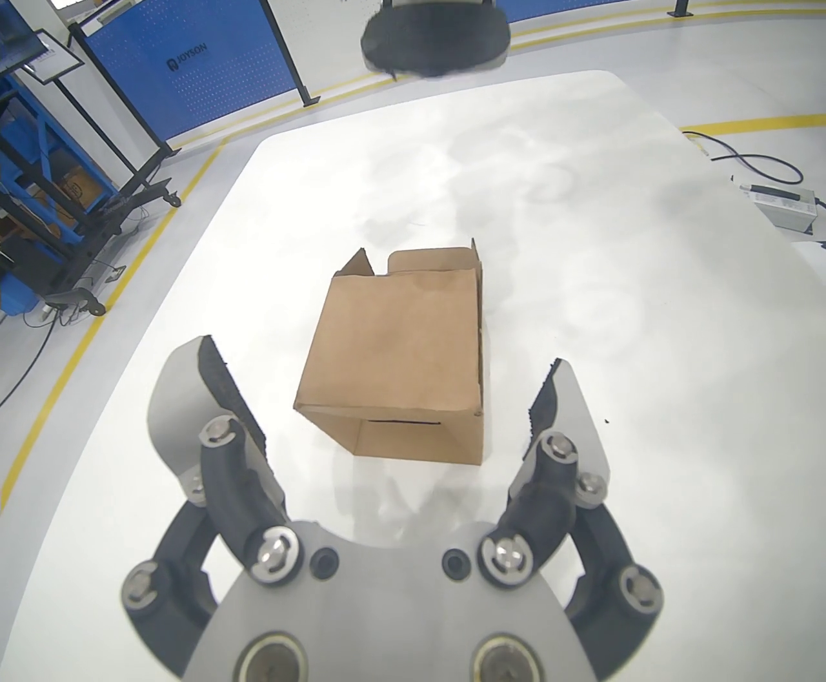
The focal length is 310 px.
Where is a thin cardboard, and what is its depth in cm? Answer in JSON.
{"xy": [391, 380], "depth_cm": 13.0}
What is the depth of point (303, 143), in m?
0.506
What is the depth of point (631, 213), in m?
0.265
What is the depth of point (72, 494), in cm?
22.8
